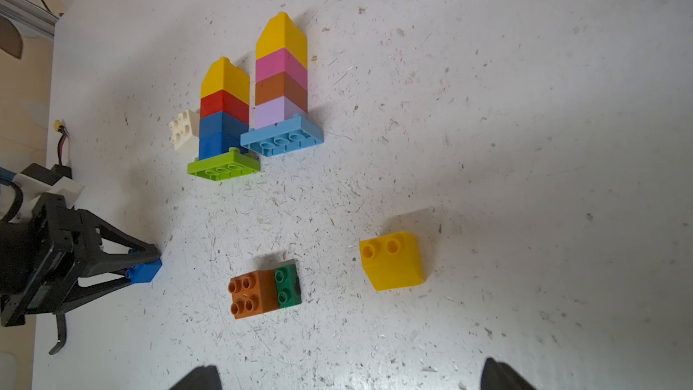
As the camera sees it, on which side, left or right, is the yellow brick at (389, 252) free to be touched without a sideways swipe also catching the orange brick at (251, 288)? right
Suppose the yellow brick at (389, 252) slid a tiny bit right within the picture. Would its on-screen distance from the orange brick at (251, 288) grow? yes
